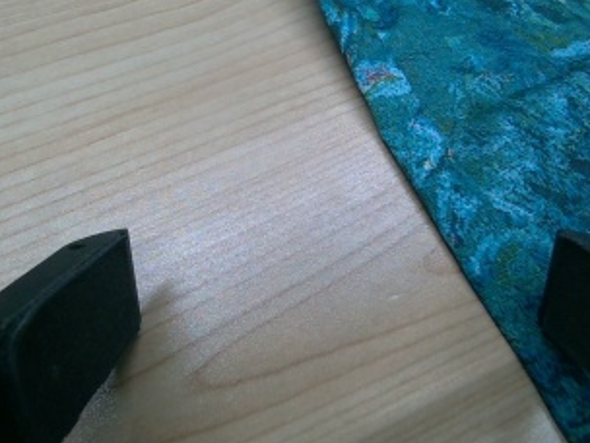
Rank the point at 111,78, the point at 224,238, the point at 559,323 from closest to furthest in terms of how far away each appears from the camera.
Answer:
the point at 559,323, the point at 224,238, the point at 111,78

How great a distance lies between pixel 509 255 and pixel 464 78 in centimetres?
5.8

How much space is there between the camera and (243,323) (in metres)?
0.096

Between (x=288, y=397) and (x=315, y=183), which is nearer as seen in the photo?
(x=288, y=397)

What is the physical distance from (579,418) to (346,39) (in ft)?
0.375

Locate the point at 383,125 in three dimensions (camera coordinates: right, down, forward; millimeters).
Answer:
(25, -27, 120)

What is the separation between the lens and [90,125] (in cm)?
12.2

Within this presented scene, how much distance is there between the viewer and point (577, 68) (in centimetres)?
12.7

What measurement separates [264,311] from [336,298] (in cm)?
1.7

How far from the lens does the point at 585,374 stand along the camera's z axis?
9.1 centimetres

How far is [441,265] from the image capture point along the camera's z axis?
10.2cm

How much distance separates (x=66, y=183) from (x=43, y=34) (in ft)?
0.204

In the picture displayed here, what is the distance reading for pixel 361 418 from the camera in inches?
3.42

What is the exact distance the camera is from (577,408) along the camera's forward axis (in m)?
0.088

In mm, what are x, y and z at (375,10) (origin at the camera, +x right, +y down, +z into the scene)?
(27, -70, 139)

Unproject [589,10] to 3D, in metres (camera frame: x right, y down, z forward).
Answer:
(0.101, -0.072, 0.143)

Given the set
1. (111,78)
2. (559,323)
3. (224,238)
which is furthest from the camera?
(111,78)

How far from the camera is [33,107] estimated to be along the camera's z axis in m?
0.125

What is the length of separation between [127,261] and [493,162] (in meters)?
0.095

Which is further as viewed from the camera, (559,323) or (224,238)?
(224,238)

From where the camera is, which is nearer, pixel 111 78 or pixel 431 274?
pixel 431 274

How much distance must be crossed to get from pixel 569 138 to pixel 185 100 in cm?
11.0

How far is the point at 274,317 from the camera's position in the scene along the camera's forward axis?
0.097 meters
